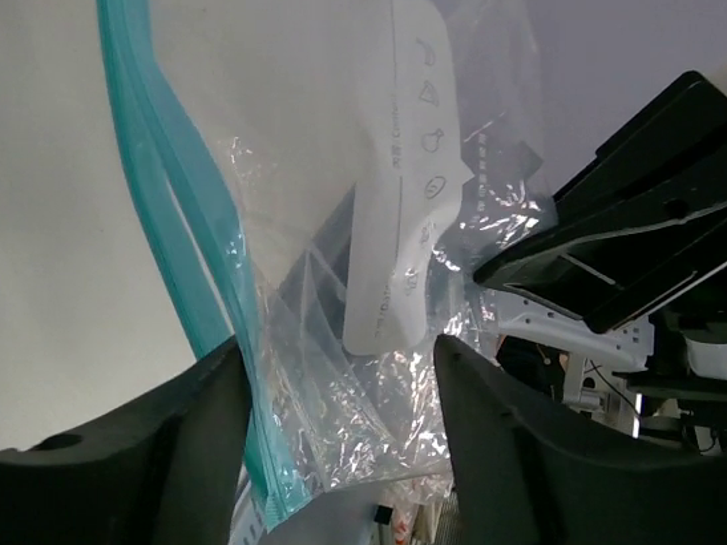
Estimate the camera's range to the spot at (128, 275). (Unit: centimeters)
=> 25.0 cm
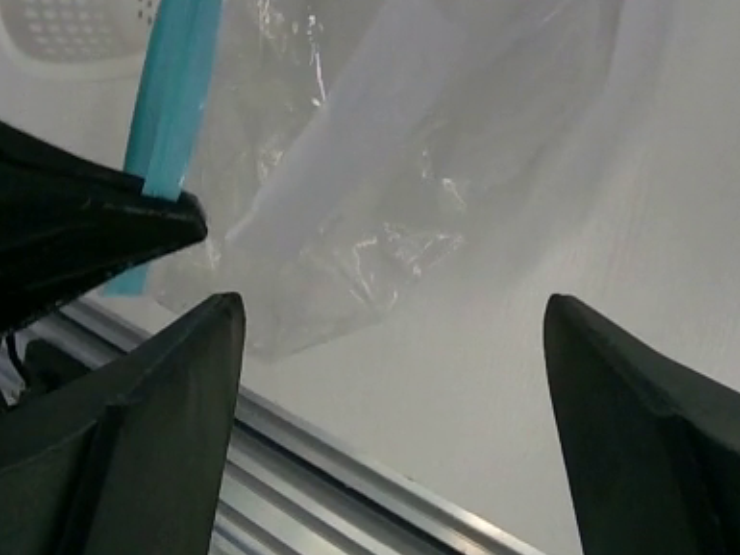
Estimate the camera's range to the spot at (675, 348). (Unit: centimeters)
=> 34.1 cm
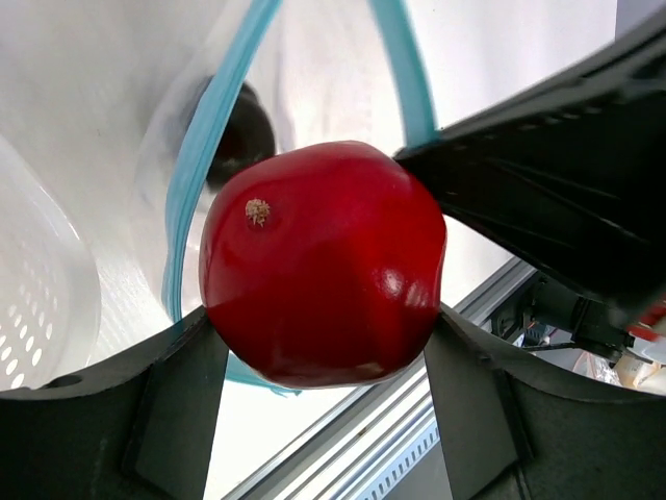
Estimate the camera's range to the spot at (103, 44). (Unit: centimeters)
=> 20.9 cm
